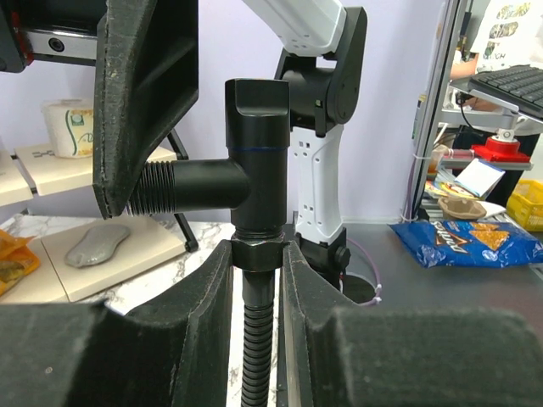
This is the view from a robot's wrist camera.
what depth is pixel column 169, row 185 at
The camera sees pixel column 169, row 185 at a depth of 120 millimeters.
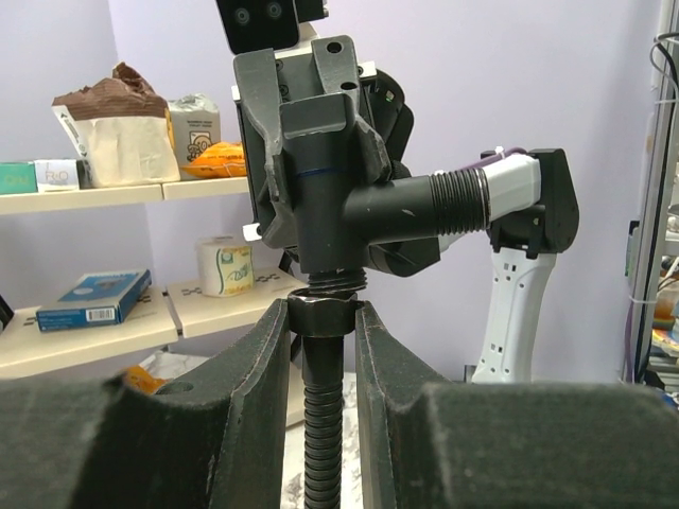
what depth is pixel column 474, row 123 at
The camera sees pixel column 474, row 123 at a depth of 749 millimeters.
